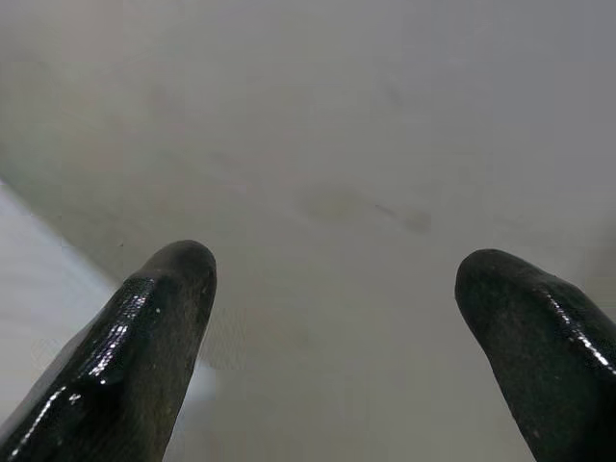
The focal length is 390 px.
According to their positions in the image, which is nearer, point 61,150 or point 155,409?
point 155,409

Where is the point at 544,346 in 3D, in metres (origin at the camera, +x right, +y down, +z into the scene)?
(0.041, 0.021, 0.070)

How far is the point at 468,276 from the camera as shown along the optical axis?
98mm

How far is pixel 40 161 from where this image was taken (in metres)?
0.953

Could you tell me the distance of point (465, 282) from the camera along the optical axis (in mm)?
99

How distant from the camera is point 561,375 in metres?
0.066

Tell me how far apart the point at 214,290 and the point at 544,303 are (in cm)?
7.4

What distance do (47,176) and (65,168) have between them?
63mm

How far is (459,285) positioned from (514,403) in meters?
0.031

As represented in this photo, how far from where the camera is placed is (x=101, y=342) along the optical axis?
60 mm

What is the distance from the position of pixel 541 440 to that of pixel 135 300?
3.02 inches

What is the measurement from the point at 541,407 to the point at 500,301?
21mm

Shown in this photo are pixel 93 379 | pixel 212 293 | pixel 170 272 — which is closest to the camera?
pixel 93 379

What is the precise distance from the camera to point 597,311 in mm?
70

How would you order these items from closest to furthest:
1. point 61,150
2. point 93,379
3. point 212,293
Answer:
1. point 93,379
2. point 212,293
3. point 61,150

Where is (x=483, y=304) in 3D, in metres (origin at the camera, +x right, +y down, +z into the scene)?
(0.039, 0.018, 0.092)

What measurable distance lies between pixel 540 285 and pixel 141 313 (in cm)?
7.3

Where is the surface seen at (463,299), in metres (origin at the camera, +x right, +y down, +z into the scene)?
(0.038, 0.018, 0.101)

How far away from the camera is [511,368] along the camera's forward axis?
0.081 m

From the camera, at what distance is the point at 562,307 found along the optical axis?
69 millimetres

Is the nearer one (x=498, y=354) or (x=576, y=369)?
(x=576, y=369)

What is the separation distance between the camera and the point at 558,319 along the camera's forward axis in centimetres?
6.8

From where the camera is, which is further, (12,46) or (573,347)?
(12,46)
